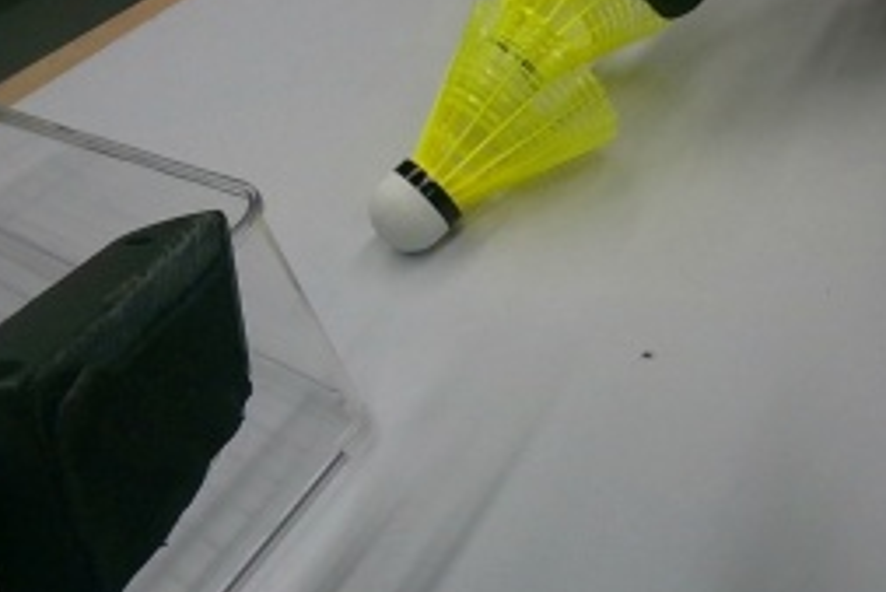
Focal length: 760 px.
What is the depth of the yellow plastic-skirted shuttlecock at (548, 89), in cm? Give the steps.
Real size: about 5.8 cm
Opposite edges: (458, 53), (613, 116)
Size in pixels = sqrt((613 - 458)^2 + (116 - 53)^2) = 167 px
Distance from the camera = focal length * real size / size in pixels = 760 * 5.8 / 167 = 26.4 cm
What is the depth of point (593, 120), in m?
0.262
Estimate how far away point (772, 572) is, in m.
0.158
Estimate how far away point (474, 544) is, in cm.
17.6
